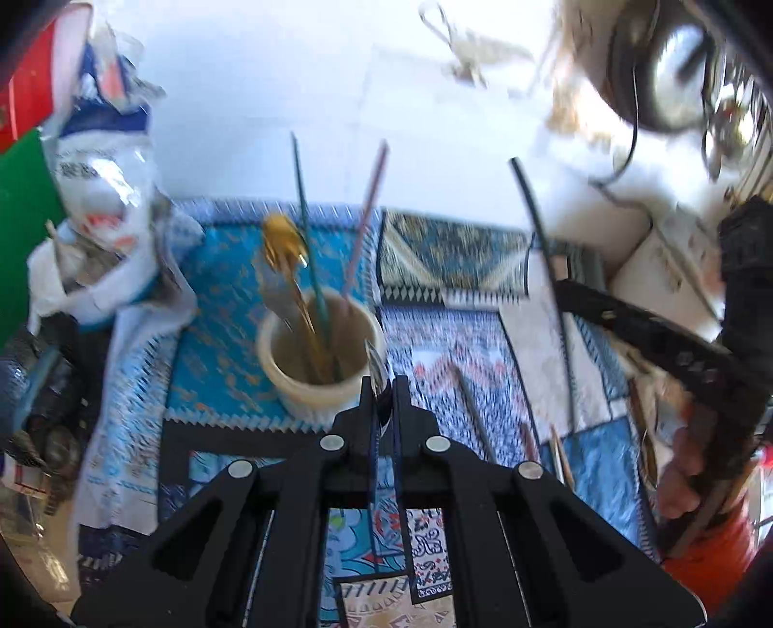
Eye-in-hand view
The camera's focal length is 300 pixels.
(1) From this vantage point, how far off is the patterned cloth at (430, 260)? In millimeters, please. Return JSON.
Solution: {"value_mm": 407}
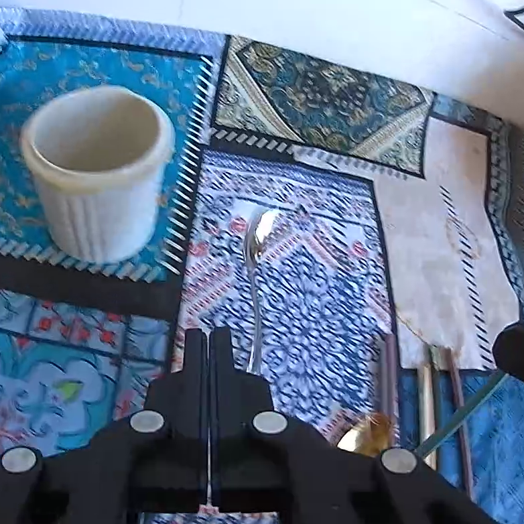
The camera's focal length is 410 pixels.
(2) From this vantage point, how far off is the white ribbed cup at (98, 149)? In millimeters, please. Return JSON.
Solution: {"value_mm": 262}
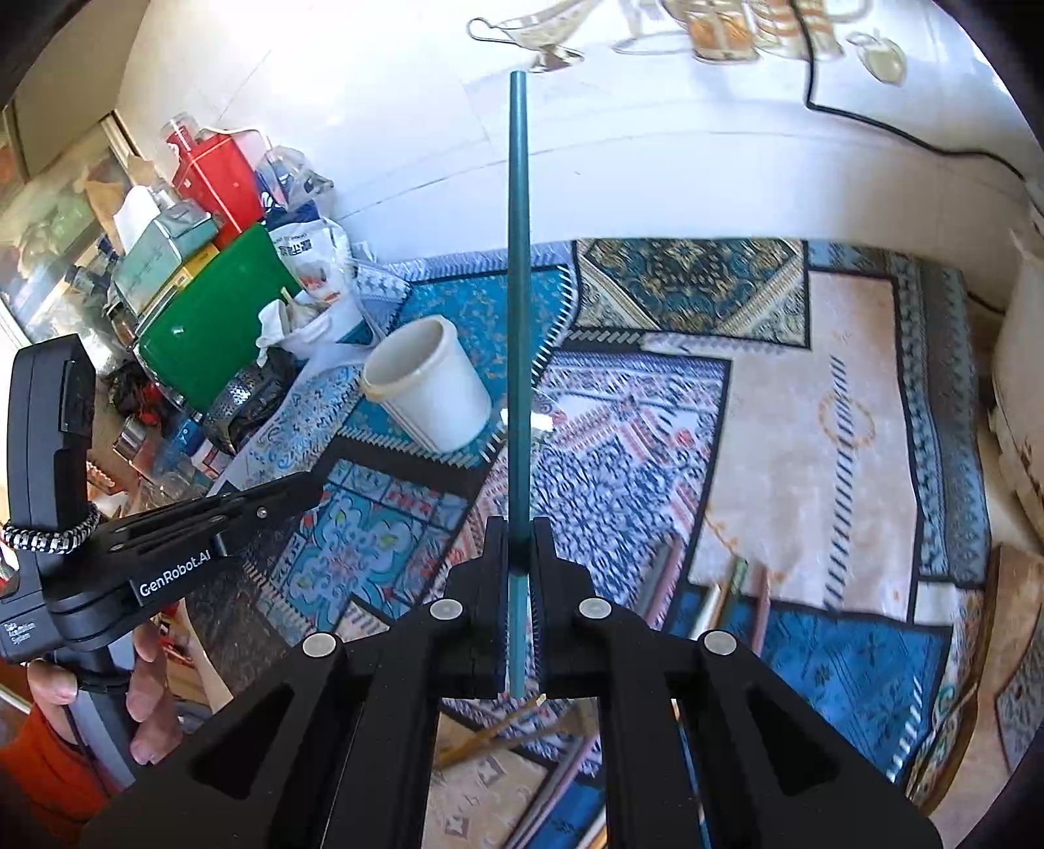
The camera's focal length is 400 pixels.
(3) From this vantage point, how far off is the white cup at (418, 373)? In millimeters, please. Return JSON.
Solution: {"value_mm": 294}
